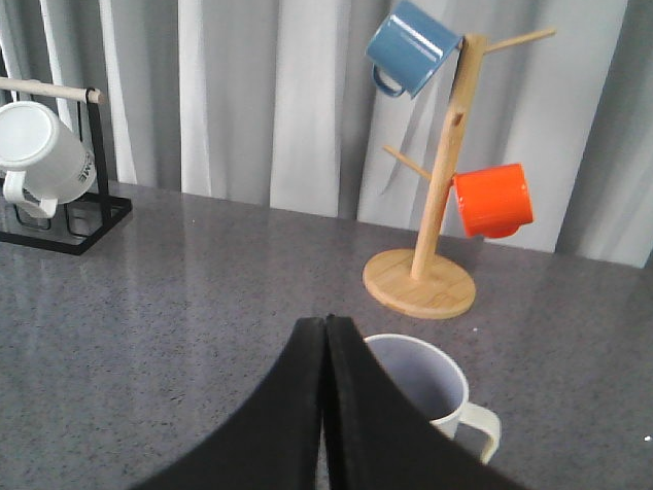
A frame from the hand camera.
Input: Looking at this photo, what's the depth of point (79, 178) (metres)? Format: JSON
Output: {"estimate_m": 0.575}
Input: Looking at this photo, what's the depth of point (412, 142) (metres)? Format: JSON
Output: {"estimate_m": 0.668}
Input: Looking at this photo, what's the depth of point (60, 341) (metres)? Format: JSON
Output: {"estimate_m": 0.473}
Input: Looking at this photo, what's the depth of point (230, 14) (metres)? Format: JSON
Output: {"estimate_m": 0.648}
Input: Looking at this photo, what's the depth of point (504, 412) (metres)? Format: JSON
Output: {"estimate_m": 0.456}
